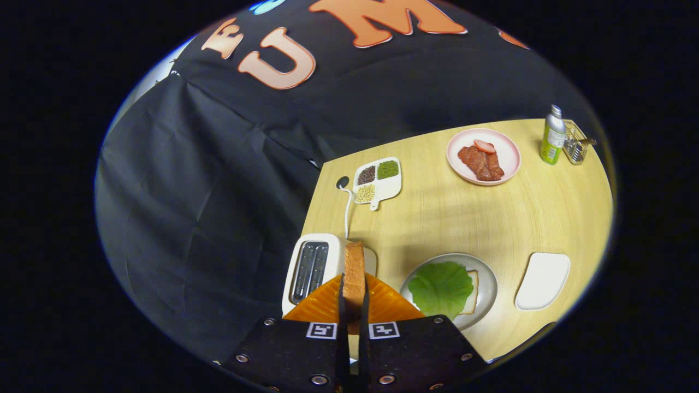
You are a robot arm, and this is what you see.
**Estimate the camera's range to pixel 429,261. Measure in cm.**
Close to 31.6 cm.

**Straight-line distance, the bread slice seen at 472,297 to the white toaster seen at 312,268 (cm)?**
Close to 31.1 cm.

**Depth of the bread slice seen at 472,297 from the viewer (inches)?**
It's 9.1 in away.

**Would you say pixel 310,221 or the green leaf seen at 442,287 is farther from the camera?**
Pixel 310,221 is deeper.

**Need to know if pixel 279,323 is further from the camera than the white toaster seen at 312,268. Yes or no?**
No

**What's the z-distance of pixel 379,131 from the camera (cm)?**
Approximately 71.6 cm.

